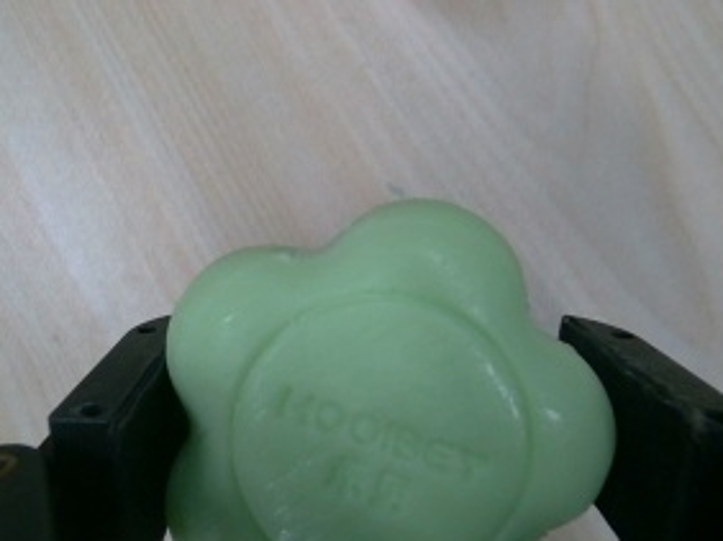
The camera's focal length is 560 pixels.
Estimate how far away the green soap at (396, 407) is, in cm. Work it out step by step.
True size ≈ 5.5 cm
Edge pixels: (185, 407), (608, 407)
Size in pixels = 608 − 185 = 423 px
Distance = focal length × true size ÷ size in pixels = 560 × 5.5 ÷ 423 = 7.3 cm
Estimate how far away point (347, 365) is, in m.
0.067
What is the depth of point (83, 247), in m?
0.145
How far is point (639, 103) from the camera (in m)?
0.141
